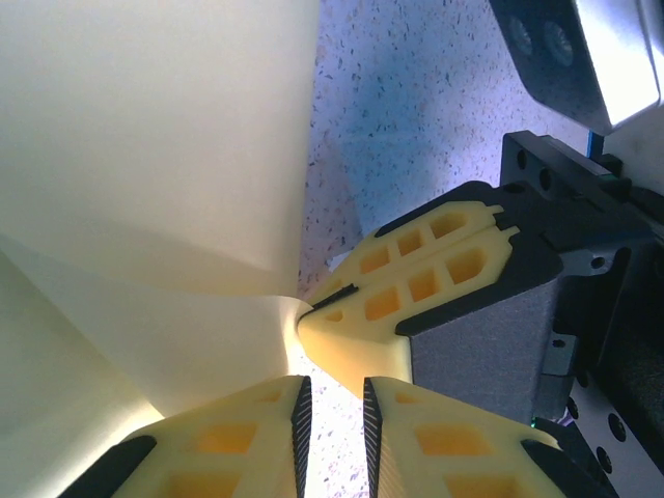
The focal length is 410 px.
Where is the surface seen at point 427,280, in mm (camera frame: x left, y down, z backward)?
(-25, 9, -107)

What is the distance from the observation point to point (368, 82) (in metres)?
0.143

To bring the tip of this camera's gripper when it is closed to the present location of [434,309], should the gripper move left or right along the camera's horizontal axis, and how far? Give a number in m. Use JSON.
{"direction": "right", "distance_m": 0.023}

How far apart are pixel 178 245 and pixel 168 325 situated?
0.020 metres

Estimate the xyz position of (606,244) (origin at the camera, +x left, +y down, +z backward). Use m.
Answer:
(-0.059, -0.001, -0.086)

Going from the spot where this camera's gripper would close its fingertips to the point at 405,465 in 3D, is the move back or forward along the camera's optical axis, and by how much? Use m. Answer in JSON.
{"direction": "back", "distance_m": 0.037}

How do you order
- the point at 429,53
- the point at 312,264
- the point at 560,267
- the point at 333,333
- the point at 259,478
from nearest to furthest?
the point at 259,478, the point at 560,267, the point at 333,333, the point at 312,264, the point at 429,53

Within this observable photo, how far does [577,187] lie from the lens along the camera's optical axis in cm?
10.5

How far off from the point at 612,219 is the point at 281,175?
0.085 m

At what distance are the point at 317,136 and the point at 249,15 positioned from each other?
0.039 metres

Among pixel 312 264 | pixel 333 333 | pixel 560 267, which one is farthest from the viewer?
pixel 312 264

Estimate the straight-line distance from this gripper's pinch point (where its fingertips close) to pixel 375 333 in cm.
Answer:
1.7

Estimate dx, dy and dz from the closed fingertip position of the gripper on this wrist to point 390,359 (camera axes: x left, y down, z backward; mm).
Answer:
(-13, -8, -3)

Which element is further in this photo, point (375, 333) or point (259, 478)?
point (375, 333)

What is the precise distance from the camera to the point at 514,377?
0.099 m

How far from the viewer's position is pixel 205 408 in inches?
2.86

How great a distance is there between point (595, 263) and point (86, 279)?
0.358ft

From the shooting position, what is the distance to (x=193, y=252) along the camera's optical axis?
10.0cm

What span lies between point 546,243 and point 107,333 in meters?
0.100

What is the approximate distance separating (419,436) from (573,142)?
0.451 m

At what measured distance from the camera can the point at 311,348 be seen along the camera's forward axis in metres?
0.121

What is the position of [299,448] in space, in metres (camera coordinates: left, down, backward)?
(0.006, 0.038, -0.076)

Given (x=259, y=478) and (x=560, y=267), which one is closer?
(x=259, y=478)

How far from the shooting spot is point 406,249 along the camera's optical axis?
12.4 cm

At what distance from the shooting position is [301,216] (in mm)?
127

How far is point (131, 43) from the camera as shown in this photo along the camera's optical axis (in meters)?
0.082

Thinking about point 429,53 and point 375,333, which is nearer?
point 375,333
